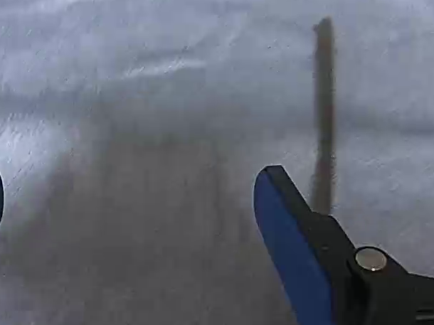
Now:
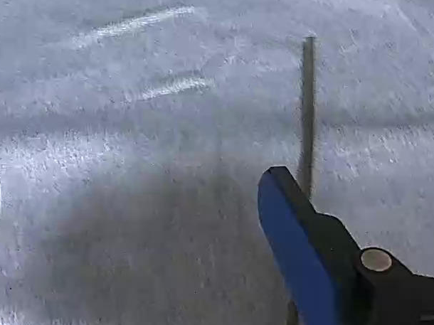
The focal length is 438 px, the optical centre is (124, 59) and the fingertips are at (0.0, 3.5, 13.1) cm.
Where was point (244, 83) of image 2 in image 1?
[245, 68]
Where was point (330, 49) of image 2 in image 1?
[345, 35]
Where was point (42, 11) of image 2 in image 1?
out of view
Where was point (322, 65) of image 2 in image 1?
[337, 52]
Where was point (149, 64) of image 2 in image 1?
[132, 38]
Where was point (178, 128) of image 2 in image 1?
[164, 115]
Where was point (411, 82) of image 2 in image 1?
out of view
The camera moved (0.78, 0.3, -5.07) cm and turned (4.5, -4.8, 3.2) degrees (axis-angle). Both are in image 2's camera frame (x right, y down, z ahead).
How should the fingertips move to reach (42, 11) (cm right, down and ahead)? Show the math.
In image 1: out of view, so can't triangulate
Estimated depth ≈ 36.4 cm
Right of the camera ≈ -7.0 cm
Down from the camera ≈ -4.1 cm
Offset = (right, down, depth) - fingertips = (-7.0, -4.1, 36.4) - (0.0, 3.5, 13.1) = (-7.0, -7.6, 23.3) cm
Between the fingers? no
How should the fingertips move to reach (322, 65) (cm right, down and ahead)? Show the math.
In image 1: (337, 52)
Lens distortion: significant, but it mostly cancels in the depth
Corrected for the turn = (337, 52) rotated by (-4.5, 4.8, -3.2) degrees = (385, 73)
Disparity in x = 385 - 322 = 63 px
Pixels from centre = 385 - 124 = 261 px
Depth = (focal length * move right - pixels from centre * move ahead) / disparity = (438 * 0.78 - 261 * (-5.07)) / 63 = (341.64 - (-1323.27)) / 63 = 1664.91 / 63 = 26.4 cm
Right of the camera ≈ 12.8 cm
Down from the camera ≈ 0.3 cm
Offset = (right, down, depth) - fingertips = (12.8, 0.3, 26.4) - (0.0, 3.5, 13.1) = (12.8, -3.2, 13.3) cm
Between the fingers? no
